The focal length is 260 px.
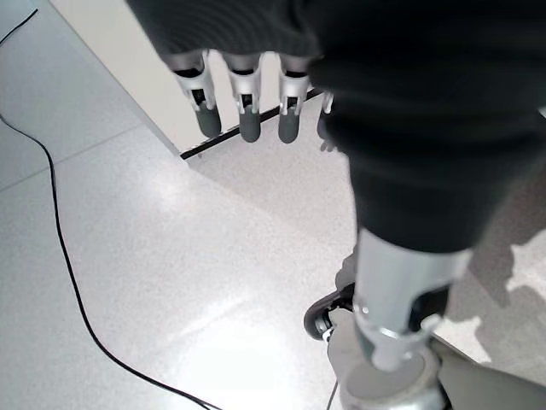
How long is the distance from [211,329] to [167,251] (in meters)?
0.193

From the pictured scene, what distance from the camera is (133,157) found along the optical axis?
0.655 m

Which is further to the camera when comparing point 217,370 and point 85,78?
point 85,78

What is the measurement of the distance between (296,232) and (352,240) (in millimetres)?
114

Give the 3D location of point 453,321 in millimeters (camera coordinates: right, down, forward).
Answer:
(328, 171, 470)

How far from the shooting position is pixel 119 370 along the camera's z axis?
0.529 metres

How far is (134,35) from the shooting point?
1.264 ft

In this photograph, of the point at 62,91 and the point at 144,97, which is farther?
the point at 62,91

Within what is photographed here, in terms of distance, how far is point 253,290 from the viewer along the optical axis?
52.8 cm

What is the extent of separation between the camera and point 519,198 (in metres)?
0.513

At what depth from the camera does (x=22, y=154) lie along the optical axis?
0.703 meters

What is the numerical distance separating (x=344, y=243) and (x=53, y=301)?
25.47 inches

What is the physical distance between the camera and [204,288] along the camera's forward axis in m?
0.545

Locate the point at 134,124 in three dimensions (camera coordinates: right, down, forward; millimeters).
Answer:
(-344, -258, 677)

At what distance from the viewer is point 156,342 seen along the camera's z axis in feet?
1.742

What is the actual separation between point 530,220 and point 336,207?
1.169ft

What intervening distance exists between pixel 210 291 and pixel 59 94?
2.324 feet

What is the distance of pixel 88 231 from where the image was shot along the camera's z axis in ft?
2.033

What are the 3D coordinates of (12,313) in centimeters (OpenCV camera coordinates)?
(-57.9, 19.8, 59.6)

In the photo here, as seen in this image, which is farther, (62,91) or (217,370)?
(62,91)

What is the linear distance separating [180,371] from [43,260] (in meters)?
0.421
